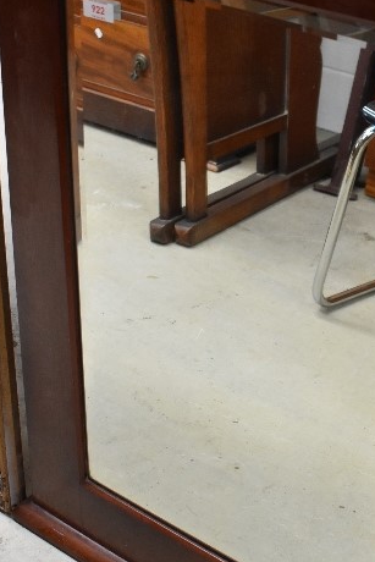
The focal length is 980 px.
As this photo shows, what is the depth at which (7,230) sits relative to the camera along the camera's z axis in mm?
1371

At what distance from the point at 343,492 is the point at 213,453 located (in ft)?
0.61

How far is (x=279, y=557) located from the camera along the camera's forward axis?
1.15 m

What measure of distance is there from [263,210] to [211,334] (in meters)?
0.16

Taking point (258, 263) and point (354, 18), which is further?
point (258, 263)

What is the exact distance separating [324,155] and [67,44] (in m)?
0.30

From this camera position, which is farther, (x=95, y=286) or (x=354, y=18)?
(x=95, y=286)

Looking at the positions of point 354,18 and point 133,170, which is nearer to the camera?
point 354,18

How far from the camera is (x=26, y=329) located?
4.03 feet

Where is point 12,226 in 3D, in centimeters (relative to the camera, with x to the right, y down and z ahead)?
(-21, -6, 118)

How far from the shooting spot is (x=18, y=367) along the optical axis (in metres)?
1.62

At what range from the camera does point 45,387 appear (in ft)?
4.10

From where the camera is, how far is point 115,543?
51.4 inches

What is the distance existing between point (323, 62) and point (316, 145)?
0.16m

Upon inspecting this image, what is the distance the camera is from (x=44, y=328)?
1.20 metres

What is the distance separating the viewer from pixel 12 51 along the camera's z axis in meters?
1.05

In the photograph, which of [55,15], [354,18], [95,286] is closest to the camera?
[354,18]

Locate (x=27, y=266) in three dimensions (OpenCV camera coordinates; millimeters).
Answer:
(-190, -17, 1182)

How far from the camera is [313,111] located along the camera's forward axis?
3.34 feet

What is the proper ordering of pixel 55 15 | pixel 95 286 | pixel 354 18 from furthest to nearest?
pixel 95 286 → pixel 55 15 → pixel 354 18

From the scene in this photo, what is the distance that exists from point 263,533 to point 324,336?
0.88 ft

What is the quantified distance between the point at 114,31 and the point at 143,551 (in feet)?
2.16

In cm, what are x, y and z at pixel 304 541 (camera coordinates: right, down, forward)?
(14, 30, 113)
